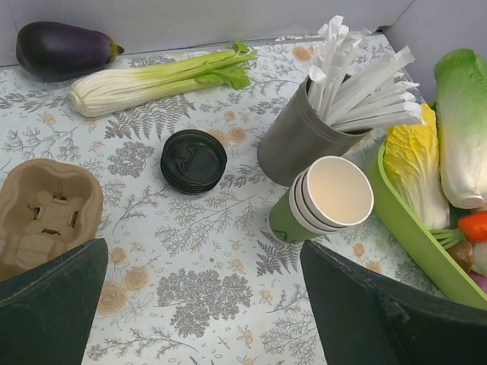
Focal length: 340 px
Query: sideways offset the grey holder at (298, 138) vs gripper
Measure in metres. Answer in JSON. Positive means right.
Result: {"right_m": 0.121}
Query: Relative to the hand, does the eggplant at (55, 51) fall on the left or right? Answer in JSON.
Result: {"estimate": "left"}
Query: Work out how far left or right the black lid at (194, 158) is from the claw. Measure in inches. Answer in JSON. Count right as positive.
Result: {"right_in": -0.8}
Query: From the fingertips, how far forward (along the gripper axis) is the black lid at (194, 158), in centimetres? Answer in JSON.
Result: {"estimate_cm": 28.4}
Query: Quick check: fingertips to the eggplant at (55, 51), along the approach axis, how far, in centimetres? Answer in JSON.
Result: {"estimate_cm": 37.1}
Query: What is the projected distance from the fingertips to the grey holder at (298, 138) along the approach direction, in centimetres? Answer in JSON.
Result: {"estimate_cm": 27.8}
